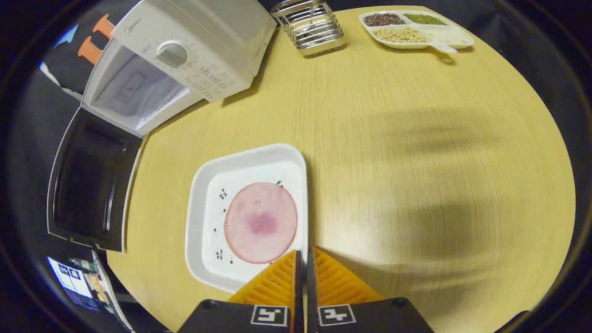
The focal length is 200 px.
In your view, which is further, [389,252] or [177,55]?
[177,55]

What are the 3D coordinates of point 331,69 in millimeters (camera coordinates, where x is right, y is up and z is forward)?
(44, 139, 216)

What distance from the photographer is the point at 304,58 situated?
9.88 inches

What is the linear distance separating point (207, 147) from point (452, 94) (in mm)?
308

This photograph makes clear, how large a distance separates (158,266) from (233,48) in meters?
0.382

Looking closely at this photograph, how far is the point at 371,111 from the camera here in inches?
6.67

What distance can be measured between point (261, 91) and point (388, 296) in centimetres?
29.8

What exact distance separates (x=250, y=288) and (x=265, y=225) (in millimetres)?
78

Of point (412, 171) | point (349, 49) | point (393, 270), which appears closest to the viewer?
point (393, 270)

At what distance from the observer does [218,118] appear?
0.274 m

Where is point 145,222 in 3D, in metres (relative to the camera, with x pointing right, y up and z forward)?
(-0.286, -0.114, 0.276)

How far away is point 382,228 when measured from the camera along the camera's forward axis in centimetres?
12.8

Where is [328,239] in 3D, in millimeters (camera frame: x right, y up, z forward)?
(25, -65, 142)

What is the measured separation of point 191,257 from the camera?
0.173 m

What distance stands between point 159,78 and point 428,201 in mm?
532

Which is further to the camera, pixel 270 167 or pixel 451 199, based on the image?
pixel 270 167

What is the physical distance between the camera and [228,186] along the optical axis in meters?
0.202

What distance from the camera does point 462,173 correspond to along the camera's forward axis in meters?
0.114

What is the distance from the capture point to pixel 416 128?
144mm

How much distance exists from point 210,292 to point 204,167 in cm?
16.8

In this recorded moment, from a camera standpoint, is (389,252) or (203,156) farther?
(203,156)

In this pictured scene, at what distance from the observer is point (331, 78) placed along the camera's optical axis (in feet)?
0.685

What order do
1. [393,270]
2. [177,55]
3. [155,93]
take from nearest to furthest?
1. [393,270]
2. [177,55]
3. [155,93]
